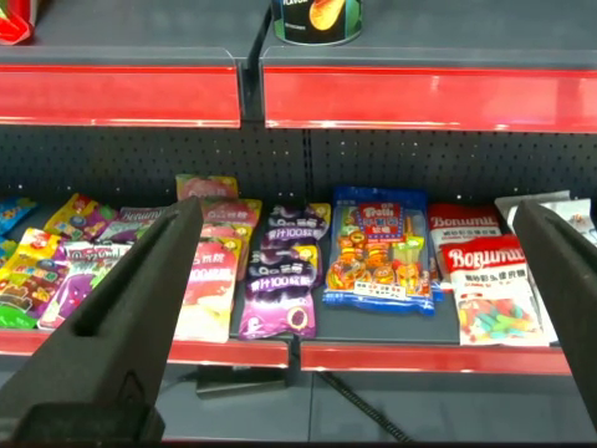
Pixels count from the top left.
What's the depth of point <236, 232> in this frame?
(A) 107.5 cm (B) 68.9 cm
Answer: B
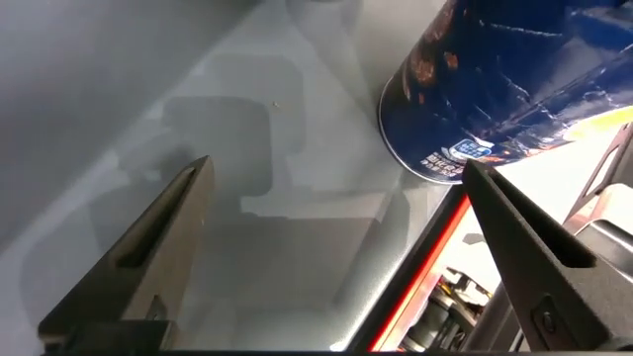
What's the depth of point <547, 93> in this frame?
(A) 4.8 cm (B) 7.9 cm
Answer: B
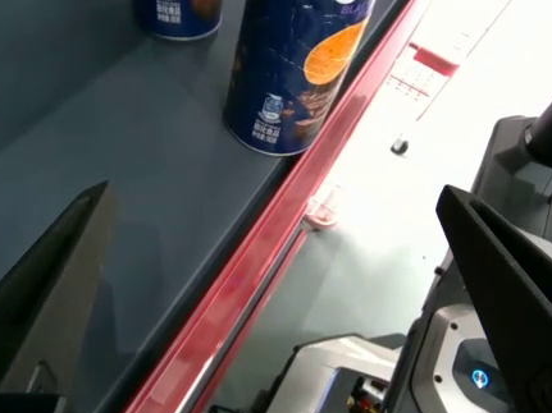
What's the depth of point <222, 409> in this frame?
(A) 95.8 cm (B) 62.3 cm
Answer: A
